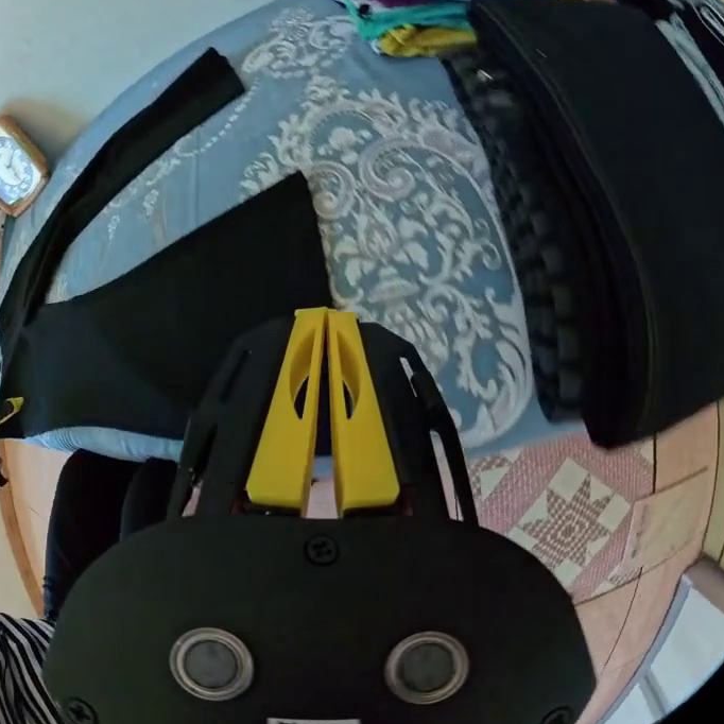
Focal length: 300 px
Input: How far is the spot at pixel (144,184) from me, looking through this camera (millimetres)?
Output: 343 mm
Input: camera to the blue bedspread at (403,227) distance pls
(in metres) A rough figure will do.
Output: 0.25 m
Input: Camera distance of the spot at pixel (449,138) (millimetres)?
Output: 242 mm
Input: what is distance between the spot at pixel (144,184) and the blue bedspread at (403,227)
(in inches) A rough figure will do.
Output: 17 in
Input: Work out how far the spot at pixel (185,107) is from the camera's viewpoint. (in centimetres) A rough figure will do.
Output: 34 cm
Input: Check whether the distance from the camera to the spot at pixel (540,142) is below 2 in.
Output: No
